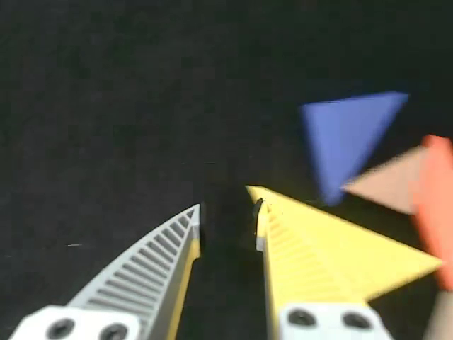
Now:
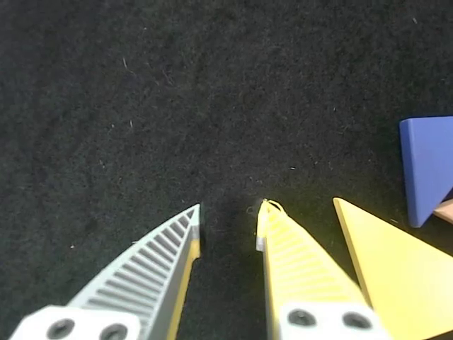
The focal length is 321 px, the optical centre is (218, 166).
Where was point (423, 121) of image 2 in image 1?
[328, 107]
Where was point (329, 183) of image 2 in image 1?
[249, 171]
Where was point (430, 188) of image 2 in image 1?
[338, 168]
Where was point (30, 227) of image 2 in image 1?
out of view
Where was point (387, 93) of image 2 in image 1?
[296, 84]
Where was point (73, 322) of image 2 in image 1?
on the gripper
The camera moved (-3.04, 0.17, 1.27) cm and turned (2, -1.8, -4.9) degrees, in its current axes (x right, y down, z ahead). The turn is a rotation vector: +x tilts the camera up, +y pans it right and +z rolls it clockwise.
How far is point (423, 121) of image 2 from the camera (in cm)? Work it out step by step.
Same point in image 1: (328, 107)
Lens distortion: small
Without the rotation = (328, 107) rotated by (-2, 1.8, 4.9) degrees = (343, 128)
Shift in x = 343 - 423 = -80 px
Pixels from centre = 343 - 218 = 125 px
Depth = (focal length × move right - pixels from centre × move ahead) / shift = (321 × (-3.04) - 125 × 1.27) / (-80) = (-975.84 - 158.75) / (-80) = -1134.59 / (-80) = 14.2 cm
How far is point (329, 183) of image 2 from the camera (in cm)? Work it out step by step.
Same point in image 1: (249, 171)
Lens distortion: small
Without the rotation = (249, 171) rotated by (-2, 1.8, 4.9) degrees = (258, 185)
Shift in x = 258 - 329 = -71 px
Pixels from centre = 258 - 218 = 40 px
Depth = (focal length × move right - pixels from centre × move ahead) / shift = (321 × (-3.04) - 40 × 1.27) / (-71) = (-975.84 - 50.8) / (-71) = -1026.64 / (-71) = 14.5 cm
